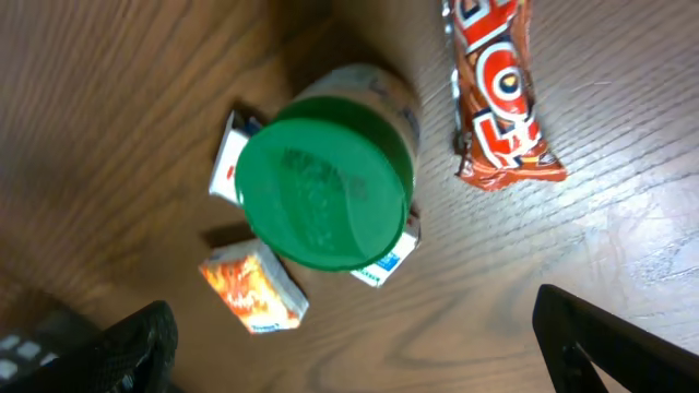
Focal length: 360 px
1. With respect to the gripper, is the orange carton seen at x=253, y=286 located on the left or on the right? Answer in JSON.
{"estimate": "left"}
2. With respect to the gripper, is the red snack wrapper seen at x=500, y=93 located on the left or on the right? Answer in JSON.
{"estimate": "right"}
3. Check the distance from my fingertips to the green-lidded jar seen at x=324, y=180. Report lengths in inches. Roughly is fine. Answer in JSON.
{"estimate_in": 2}
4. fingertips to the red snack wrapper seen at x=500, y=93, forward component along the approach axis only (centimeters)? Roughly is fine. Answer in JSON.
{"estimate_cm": 7}
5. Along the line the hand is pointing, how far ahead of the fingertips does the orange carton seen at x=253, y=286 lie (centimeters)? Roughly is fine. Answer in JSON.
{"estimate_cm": 13}
